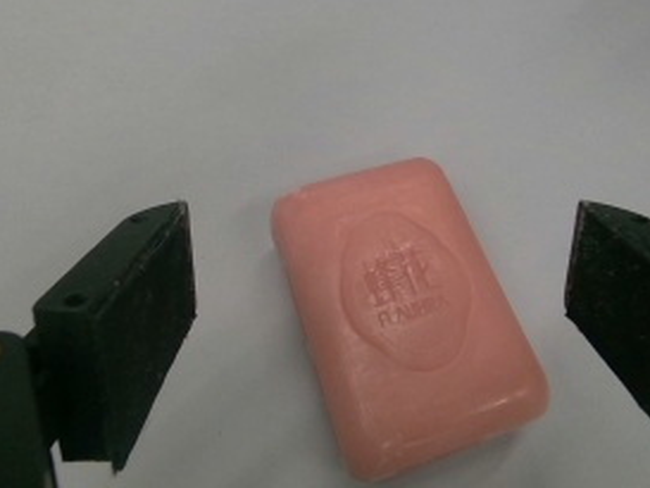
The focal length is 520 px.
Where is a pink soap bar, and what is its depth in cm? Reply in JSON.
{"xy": [432, 384], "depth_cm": 12.0}
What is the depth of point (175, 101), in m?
0.19
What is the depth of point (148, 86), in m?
0.20
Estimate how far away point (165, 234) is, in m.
0.09
